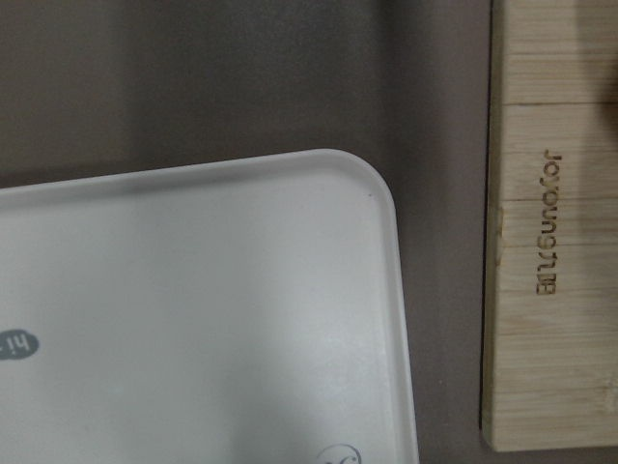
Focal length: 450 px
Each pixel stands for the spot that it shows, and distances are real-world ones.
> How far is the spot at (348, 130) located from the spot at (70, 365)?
190 mm.
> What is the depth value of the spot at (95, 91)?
217 mm.
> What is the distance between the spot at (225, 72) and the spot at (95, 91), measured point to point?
64 mm.
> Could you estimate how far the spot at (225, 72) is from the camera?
217 mm.
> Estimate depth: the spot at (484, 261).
233 mm.
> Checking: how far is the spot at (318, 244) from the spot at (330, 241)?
7 mm.
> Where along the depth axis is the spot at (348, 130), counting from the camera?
222 mm.
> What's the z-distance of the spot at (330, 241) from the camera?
229 mm.
